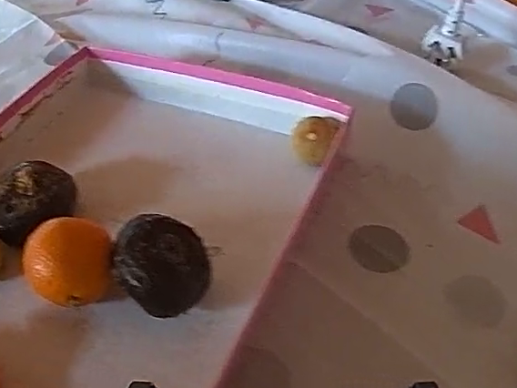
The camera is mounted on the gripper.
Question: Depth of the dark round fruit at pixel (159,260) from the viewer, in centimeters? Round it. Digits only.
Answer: 22

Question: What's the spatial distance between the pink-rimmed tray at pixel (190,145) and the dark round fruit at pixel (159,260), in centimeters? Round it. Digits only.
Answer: 11

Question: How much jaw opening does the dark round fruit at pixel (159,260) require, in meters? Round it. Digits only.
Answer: 0.04

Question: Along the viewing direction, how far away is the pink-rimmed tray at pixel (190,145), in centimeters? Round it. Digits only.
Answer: 32

